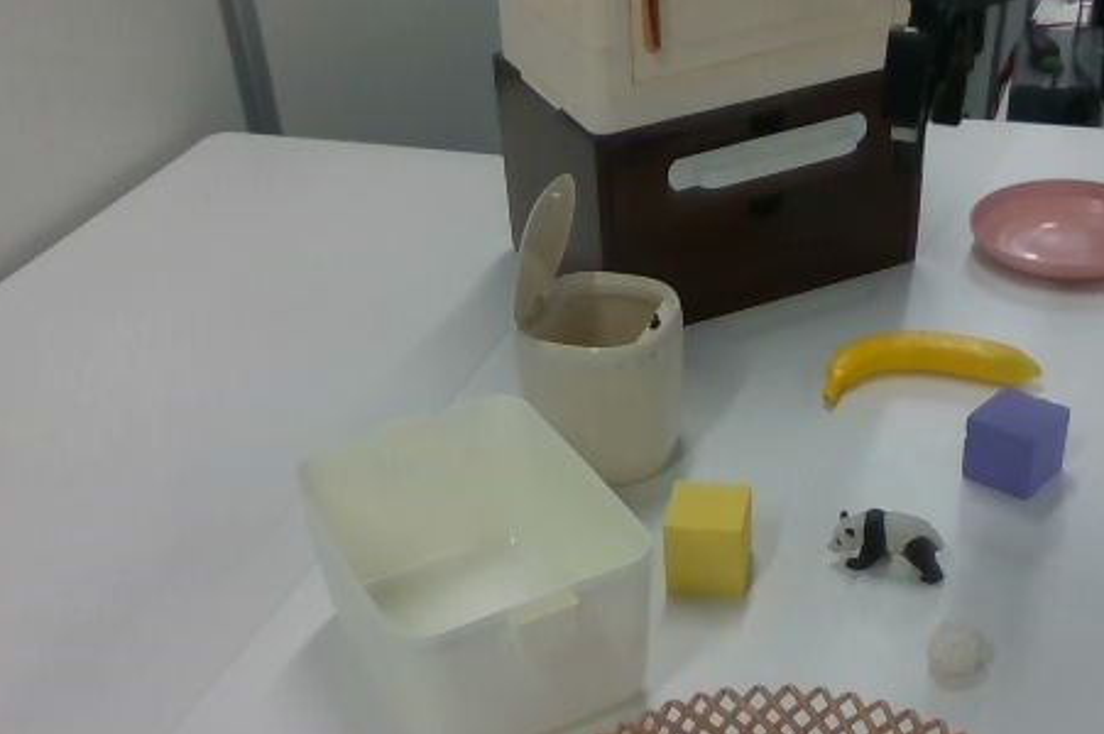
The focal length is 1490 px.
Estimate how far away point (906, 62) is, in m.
0.959
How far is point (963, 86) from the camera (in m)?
1.067
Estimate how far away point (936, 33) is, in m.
0.971
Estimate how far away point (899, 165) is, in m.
1.015
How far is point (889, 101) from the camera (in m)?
0.977
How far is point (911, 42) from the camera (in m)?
0.952
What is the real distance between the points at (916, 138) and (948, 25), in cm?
7.4
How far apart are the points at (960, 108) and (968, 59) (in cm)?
3.8
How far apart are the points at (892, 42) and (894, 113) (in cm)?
4.5
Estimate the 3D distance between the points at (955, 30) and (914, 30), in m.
0.042
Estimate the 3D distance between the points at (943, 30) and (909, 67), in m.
0.041
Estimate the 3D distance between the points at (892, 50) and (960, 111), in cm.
14.0
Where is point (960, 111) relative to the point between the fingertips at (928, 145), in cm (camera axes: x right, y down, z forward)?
2.7, -3.0, 2.0
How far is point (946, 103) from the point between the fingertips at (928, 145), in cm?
4.5
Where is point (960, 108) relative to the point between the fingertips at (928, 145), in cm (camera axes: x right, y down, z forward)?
2.7, -3.1, 1.9
